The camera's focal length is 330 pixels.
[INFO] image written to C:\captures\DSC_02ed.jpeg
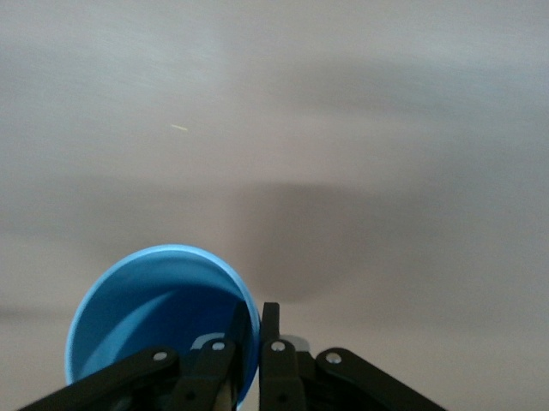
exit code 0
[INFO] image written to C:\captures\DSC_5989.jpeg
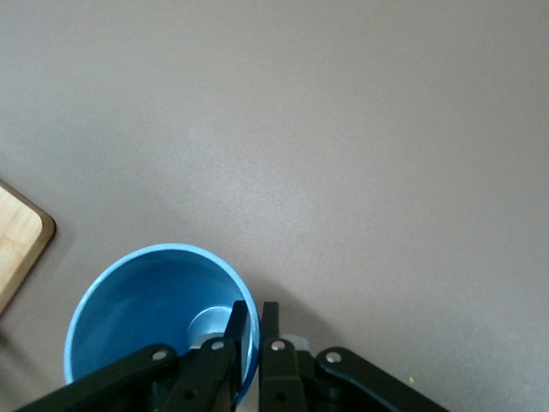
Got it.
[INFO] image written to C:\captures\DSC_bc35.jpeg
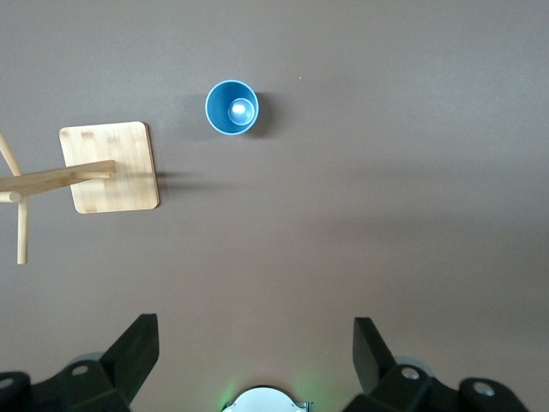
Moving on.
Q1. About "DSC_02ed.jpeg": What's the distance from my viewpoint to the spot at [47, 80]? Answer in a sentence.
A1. The spot at [47, 80] appears at a camera distance of 24.1 centimetres.

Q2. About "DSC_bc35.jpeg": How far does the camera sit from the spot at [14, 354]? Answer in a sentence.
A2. The camera is separated from the spot at [14, 354] by 72.1 centimetres.

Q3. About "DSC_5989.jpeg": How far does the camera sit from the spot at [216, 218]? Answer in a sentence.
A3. The camera is separated from the spot at [216, 218] by 24.8 centimetres.

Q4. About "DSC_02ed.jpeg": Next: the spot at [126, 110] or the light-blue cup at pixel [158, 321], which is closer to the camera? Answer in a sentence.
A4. Looking at the spot at [126, 110] and the light-blue cup at pixel [158, 321], what sits nearer the lens is the light-blue cup at pixel [158, 321].

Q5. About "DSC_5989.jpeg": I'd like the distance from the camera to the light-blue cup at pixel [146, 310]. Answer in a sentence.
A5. Seen from the camera, the light-blue cup at pixel [146, 310] lies at a depth of 17.9 centimetres.

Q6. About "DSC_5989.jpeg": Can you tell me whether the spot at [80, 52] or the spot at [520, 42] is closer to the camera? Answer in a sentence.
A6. From the camera's viewpoint, the closer of the spot at [80, 52] and the spot at [520, 42] is the spot at [520, 42].

